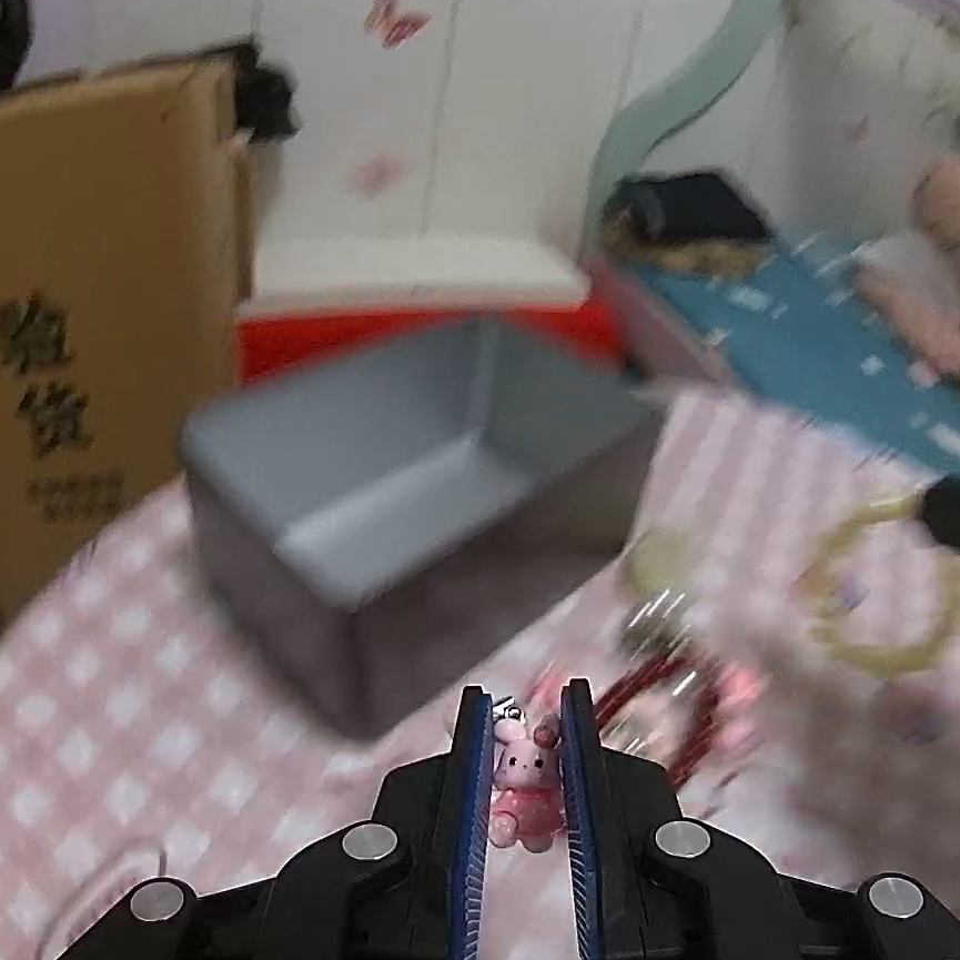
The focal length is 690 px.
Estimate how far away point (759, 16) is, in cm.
117.2
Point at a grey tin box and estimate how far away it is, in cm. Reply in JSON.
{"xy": [400, 502], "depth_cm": 27.6}
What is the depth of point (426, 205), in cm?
137.1
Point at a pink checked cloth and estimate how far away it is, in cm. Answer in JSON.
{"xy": [122, 741], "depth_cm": 17.8}
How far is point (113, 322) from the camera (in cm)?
66.0
